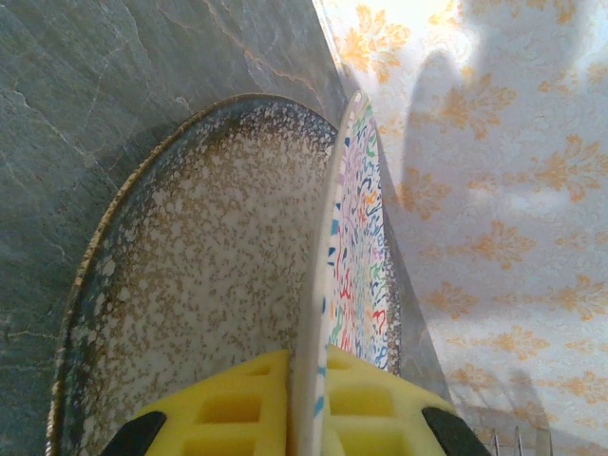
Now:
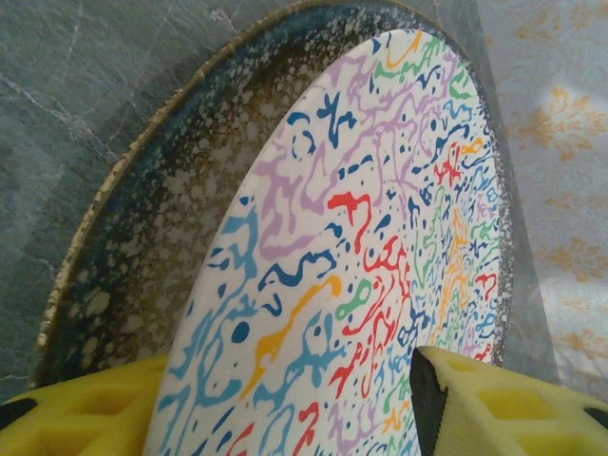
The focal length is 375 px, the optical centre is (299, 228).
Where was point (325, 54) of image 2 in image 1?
[252, 128]
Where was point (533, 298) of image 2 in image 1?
[423, 339]
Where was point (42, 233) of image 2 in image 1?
[60, 227]
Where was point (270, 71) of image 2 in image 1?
[218, 134]
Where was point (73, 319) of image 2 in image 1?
[96, 272]
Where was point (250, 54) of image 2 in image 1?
[208, 121]
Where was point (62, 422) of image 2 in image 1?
on the gripper
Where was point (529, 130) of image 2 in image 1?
[398, 198]
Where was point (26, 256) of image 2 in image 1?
[48, 242]
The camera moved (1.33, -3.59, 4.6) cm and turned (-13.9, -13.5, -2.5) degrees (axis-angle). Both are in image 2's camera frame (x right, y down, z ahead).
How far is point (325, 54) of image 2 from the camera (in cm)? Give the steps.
In image 1: (252, 128)
Lens distortion: small
Corrected for the turn = (252, 128) rotated by (13.9, 13.5, 2.5) degrees = (348, 21)
Shift in y = 21 - 54 = -33 px
Pixels from centre = 21 - 228 = -207 px
Depth = (focal length * move down - pixels from centre * move ahead) / shift = (375 * (-3.59) - (-207) * 4.6) / (-33) = (-1346.25 - (-952.2)) / (-33) = -394.05 / (-33) = 11.9 cm
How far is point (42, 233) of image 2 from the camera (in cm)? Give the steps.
In image 1: (60, 227)
Lens distortion: small
Corrected for the turn = (60, 227) rotated by (13.9, 13.5, 2.5) degrees = (167, 131)
Shift in x = 167 - 42 = 125 px
Pixels from centre = 167 - 299 = -132 px
Depth = (focal length * move right - pixels from centre * move ahead) / shift = (375 * 1.33 - (-132) * 4.6) / 125 = (498.75 - (-607.2)) / 125 = 1105.95 / 125 = 8.8 cm
